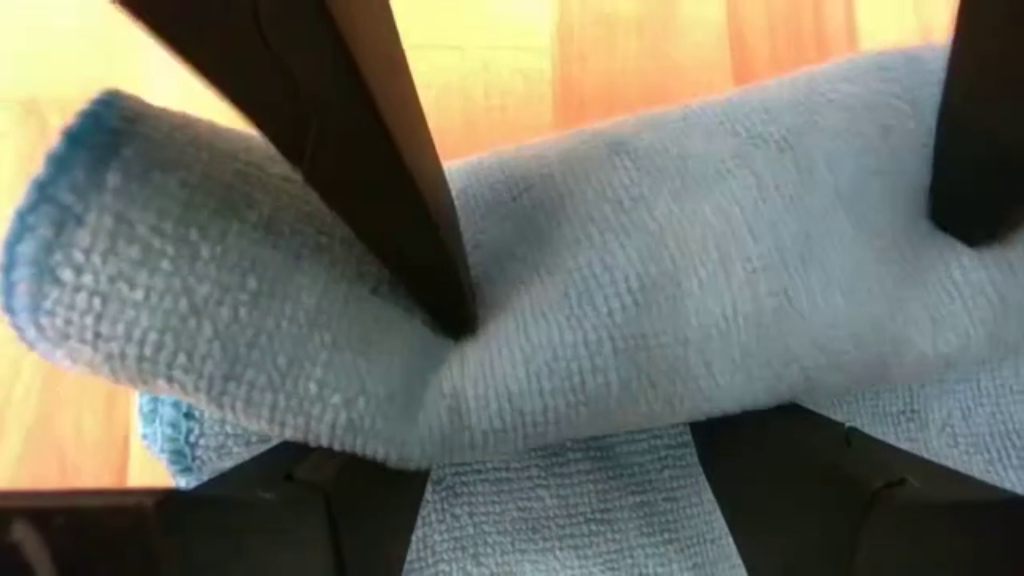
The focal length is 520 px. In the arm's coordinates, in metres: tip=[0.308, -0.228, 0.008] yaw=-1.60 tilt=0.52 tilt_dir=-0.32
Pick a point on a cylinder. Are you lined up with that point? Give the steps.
Cylinder: pixel (642, 304)
Spot straight below the gripper: (564, 383)
Gap right in the image ~ 0.006 m
Gap up in the image ~ 0.013 m
Image right, in the arm's axes = (cos(yaw), sin(yaw)) = (cos(-1.60), sin(-1.60)) = (-0.029, -1.000)
Image up, in the arm's axes = (-sin(yaw), cos(yaw)) = (1.000, -0.029)
Move = gap right * image right + gap up * image up = 0.006 * (-0.029, -1.000) + 0.013 * (1.000, -0.029) = (0.013, -0.006) m
New position = tip + move = (0.308, -0.228) + (0.013, -0.006) = (0.321, -0.234) m
Distance to move = sqrt(0.013**2 + (-0.006)**2) = 0.014 m
Lined up (within 0.02 m)? 0.014 < 0.02, so yes
